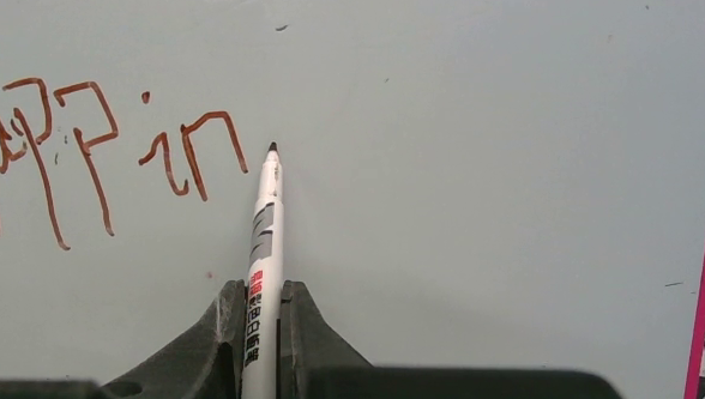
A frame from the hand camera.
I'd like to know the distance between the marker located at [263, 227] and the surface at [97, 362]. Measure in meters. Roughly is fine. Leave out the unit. 0.11
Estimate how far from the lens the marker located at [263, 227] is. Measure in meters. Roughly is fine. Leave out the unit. 0.16
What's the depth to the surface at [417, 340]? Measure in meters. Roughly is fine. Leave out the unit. 0.23
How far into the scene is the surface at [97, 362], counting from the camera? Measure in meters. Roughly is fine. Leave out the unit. 0.20
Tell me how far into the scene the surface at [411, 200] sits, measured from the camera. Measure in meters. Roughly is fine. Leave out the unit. 0.21
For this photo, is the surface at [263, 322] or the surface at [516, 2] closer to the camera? surface at [263, 322]
